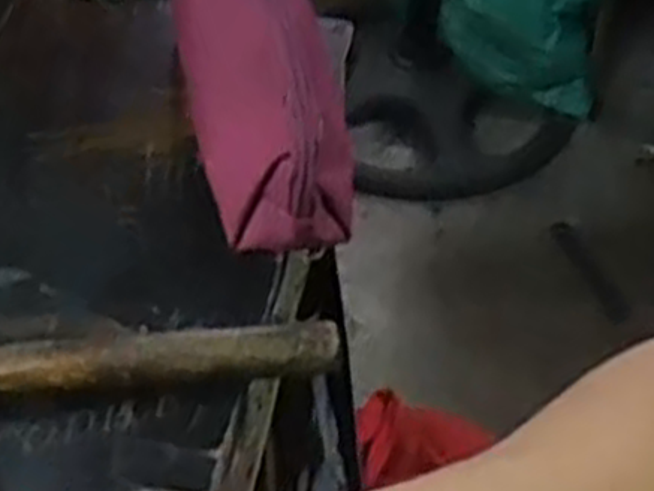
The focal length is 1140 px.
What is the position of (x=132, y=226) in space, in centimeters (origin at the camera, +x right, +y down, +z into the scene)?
(-9.5, -0.9, 55.4)

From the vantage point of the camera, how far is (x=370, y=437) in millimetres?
1142

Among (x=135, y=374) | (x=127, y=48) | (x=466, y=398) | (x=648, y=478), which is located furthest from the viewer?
(x=466, y=398)

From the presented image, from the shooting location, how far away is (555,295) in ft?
4.919

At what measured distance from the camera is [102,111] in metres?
0.609

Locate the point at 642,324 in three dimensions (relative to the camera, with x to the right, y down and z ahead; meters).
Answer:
(0.404, 0.100, 1.487)

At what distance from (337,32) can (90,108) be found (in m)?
0.161

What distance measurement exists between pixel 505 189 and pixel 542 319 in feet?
0.792

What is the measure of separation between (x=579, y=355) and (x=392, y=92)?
1.662 ft

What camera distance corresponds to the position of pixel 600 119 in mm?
1693

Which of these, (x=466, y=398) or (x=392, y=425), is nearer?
(x=392, y=425)

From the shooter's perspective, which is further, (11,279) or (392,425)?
(392,425)

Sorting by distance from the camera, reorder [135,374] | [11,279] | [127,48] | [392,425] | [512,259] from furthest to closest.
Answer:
[512,259], [392,425], [127,48], [11,279], [135,374]

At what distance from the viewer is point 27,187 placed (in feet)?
1.871

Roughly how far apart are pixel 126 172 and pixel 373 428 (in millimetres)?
633

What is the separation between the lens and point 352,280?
5.012 ft

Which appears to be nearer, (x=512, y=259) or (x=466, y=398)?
(x=466, y=398)

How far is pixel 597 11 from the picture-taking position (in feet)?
5.420

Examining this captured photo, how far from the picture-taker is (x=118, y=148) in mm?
592

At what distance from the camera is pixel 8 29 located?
661 millimetres

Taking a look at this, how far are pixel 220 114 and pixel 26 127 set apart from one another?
4.58 inches

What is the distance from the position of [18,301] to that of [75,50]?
0.188 m

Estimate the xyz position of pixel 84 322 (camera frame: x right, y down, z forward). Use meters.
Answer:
(-0.108, 0.034, 0.506)
